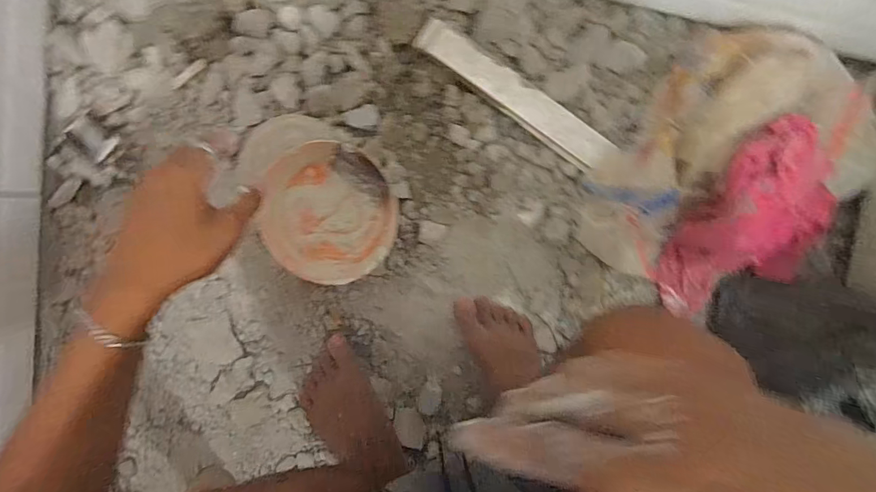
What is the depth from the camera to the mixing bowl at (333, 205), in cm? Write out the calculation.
Edges: (327, 140), (327, 285)
Real size across the view ≈ 19.0 cm
Size in pixels = 285 − 140 = 145 px
Focal length ≈ 440 px
Distance = focal length × real size ÷ size in pixels = 440 × 19.0 ÷ 145 = 57.7 cm
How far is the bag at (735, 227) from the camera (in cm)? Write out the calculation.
Edges: (814, 123), (665, 307)
Real size across the view ≈ 31.9 cm
Size in pixels = √((814 − 665)² + (307 − 123)²) = 237 px
Distance = focal length × real size ÷ size in pixels = 440 × 31.9 ÷ 237 = 59.2 cm
